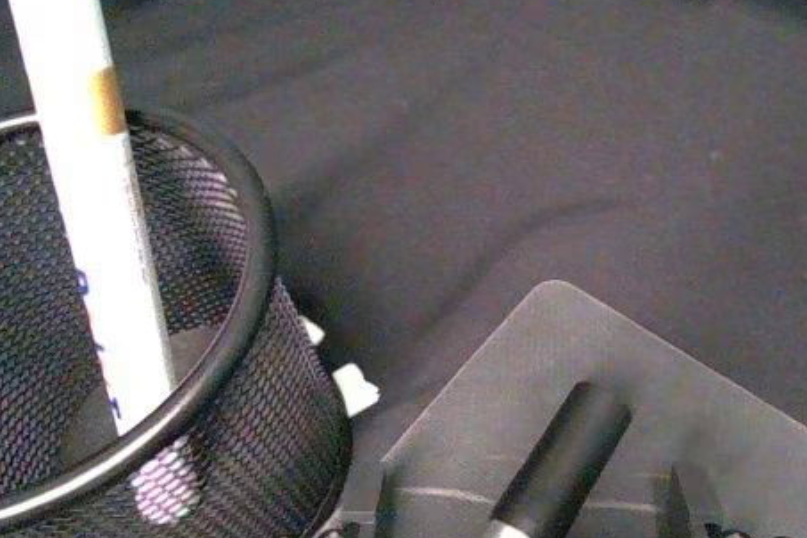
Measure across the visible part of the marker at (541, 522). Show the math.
Real size ≈ 2.0 cm
Edges: (499, 498), (565, 536)
Size in the image = sqrt((565 - 499)^2 + (536 - 498)^2) = 76 px
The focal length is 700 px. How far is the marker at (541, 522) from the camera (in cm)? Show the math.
Depth = focal length * real size / size in the image = 700 * 2.0 / 76 = 18.4 cm
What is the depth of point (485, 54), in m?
0.310
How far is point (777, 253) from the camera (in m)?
0.247
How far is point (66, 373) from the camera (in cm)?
19.1
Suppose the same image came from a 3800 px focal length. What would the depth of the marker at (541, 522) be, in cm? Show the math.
Depth = focal length * real size / size in the image = 3800 * 2.0 / 76 = 100.0 cm
